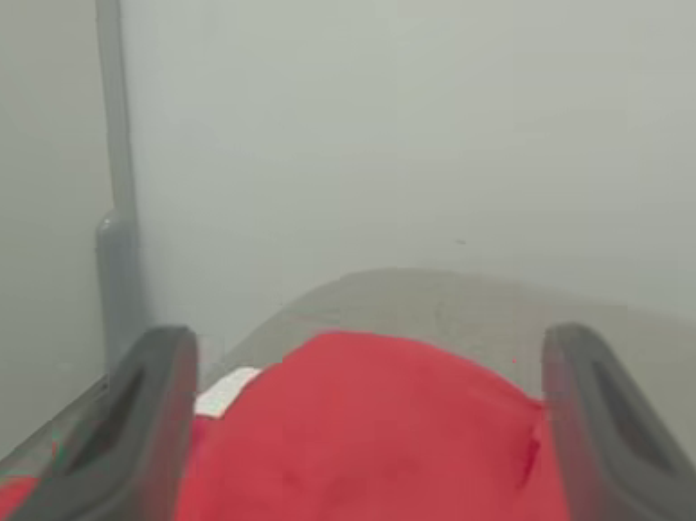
- point (405, 92) depth (from camera): 27 inches
- point (549, 299) distance from lens: 19 inches
- farther from camera (point (2, 405) vs point (168, 414)): Point (2, 405)
